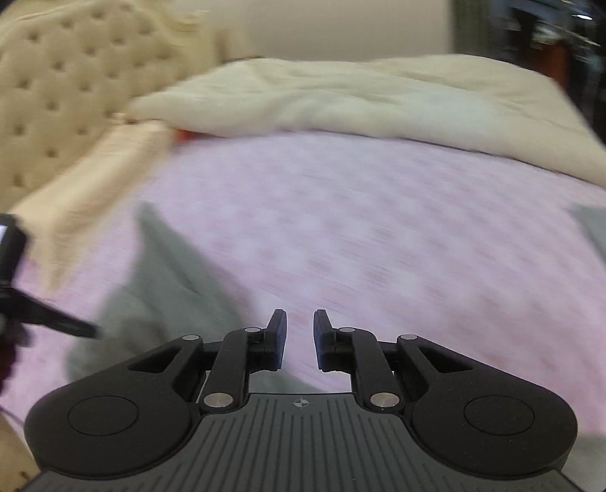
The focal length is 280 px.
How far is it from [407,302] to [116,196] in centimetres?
61.0

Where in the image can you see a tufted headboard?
(57,95)

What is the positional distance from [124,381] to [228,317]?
0.207m

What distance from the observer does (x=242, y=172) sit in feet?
1.711

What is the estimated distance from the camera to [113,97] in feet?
2.381

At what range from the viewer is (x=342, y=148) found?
537 mm

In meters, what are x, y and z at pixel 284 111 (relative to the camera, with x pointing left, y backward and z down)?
(0.038, -0.615, -0.335)

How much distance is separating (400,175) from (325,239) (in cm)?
19.4

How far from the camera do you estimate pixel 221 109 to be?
2.057 ft

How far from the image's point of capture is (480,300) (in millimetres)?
251

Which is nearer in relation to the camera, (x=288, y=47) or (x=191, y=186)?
(x=191, y=186)

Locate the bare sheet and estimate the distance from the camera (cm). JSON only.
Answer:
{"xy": [379, 227], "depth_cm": 35.6}

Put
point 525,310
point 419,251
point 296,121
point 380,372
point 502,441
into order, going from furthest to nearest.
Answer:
point 296,121 > point 419,251 > point 525,310 > point 380,372 > point 502,441

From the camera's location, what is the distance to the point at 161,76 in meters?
0.935

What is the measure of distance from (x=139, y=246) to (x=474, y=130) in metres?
0.655

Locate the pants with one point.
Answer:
(163,288)

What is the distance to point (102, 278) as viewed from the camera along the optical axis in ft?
1.163

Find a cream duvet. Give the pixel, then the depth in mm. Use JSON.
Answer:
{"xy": [341, 98], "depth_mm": 580}

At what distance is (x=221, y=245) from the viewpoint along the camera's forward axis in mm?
372

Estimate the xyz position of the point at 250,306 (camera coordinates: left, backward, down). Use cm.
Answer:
(5.0, -27.6, 5.5)

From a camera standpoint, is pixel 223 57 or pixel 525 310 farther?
pixel 223 57
